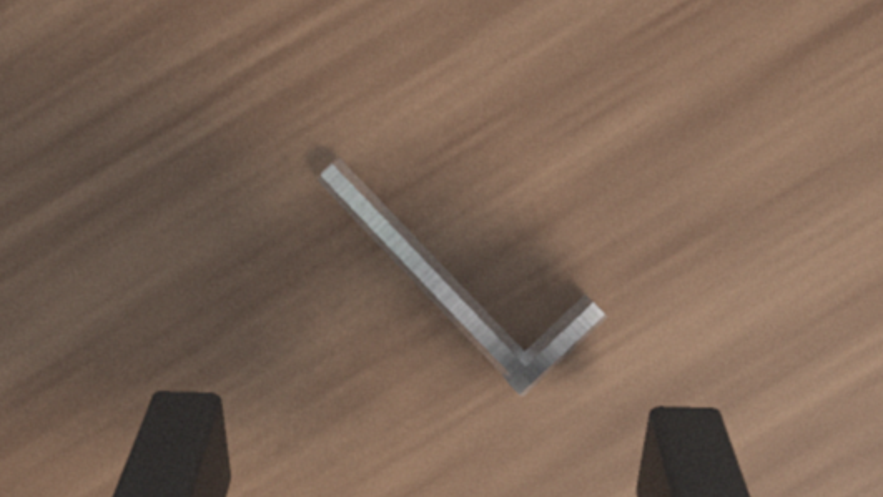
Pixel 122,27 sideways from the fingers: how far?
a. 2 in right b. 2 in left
b
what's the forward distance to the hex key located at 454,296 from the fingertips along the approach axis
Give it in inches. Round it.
1 in
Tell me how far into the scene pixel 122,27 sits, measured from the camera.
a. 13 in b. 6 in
b
